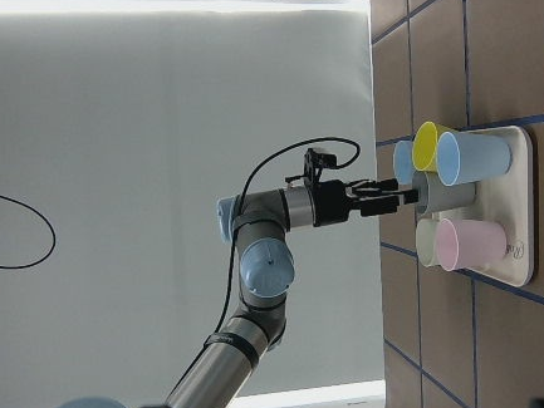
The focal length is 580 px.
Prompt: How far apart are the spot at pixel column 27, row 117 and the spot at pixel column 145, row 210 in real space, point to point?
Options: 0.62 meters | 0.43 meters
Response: 0.62 meters

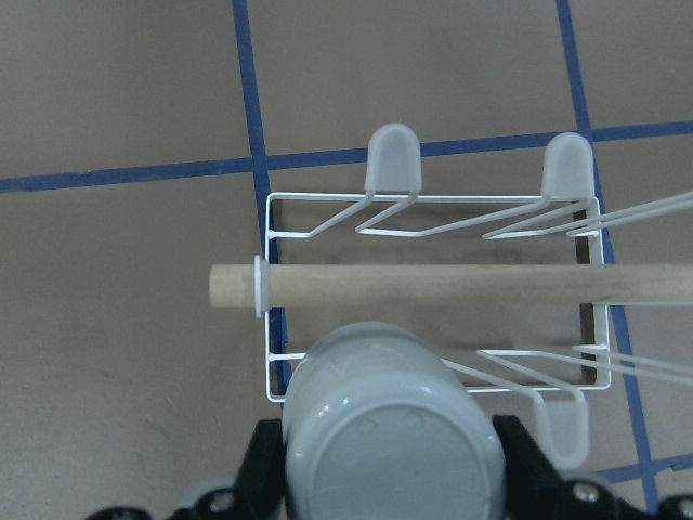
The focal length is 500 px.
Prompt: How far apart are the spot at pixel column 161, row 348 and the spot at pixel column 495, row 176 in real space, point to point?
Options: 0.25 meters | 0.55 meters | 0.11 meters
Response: 0.25 meters

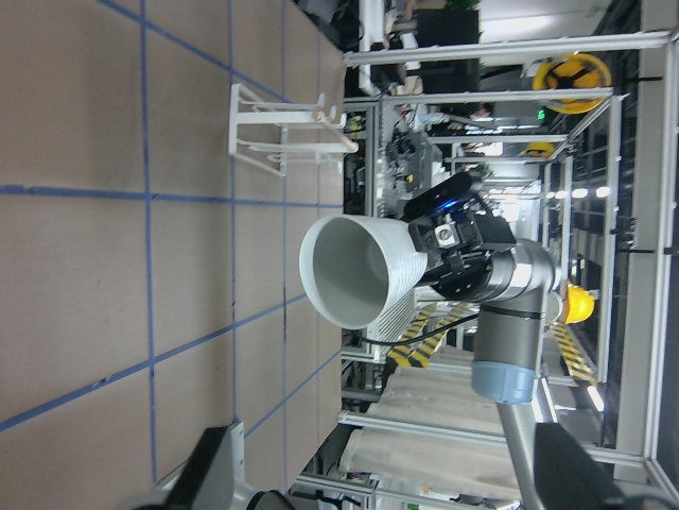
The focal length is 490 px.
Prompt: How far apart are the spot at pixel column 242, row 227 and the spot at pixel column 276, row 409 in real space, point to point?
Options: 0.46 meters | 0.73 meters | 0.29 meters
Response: 0.46 meters

